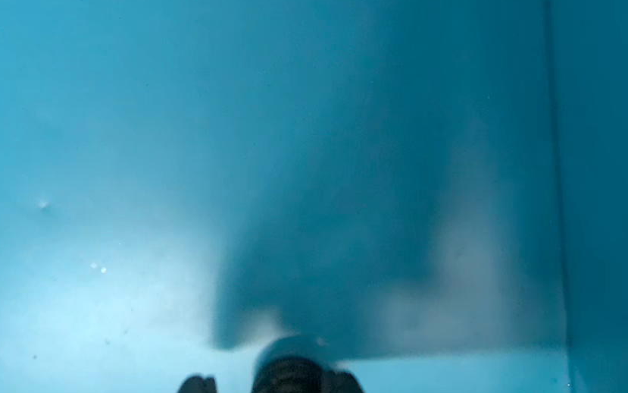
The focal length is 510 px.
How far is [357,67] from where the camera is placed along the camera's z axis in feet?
0.28

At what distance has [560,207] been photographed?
0.319 ft

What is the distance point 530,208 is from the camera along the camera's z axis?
9.7 centimetres

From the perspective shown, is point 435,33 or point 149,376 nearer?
point 435,33

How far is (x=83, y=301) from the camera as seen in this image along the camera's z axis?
10.4cm

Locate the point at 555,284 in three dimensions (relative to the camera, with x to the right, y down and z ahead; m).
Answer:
(0.044, 0.014, 0.104)

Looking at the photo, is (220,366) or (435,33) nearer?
(435,33)

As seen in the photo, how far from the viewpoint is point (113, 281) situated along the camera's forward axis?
10.2cm

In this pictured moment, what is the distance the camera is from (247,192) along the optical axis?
9.5 centimetres

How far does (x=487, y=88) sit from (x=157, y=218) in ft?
0.21

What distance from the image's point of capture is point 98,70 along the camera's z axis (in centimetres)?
8.5

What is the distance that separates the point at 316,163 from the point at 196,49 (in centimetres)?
2.9

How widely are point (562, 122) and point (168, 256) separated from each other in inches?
2.93

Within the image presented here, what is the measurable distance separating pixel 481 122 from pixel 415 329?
0.134 feet

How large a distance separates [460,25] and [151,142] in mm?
57

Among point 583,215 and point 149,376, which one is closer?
point 583,215

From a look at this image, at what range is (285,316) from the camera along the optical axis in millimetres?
106

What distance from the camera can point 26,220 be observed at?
0.317 feet

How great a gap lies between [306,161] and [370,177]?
0.47 inches

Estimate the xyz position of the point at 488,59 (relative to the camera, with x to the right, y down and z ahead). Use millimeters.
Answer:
(29, -22, 86)

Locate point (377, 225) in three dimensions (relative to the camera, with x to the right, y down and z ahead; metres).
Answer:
(0.011, 0.004, 0.099)
